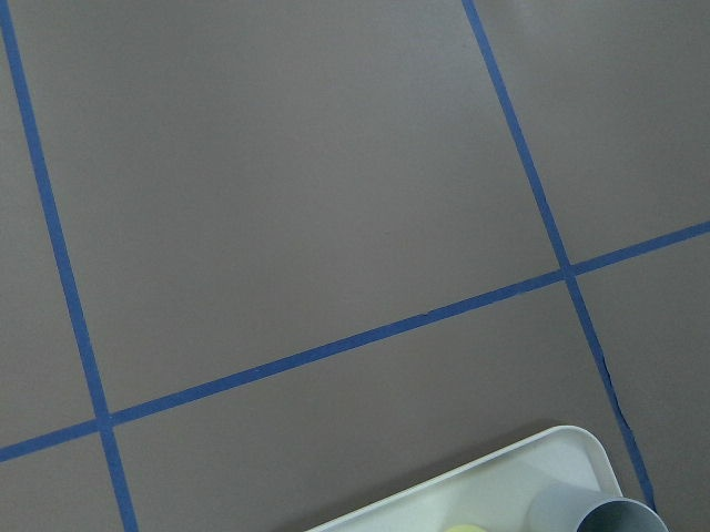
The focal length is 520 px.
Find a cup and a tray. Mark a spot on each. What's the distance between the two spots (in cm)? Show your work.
Cup: pixel (563, 509), depth ≈ 37.5 cm
Tray: pixel (489, 492), depth ≈ 41.6 cm
Offset in the image plane ≈ 4.3 cm
Depth offset = 41.6 − 37.5 = 4.1 cm
Total distance = √(offset in the image plane² + depth offset²) = √(4.3² + 4.1²) = 5.9 cm
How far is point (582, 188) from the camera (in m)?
0.466
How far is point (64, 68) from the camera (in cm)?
43.5
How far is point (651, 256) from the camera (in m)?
0.463
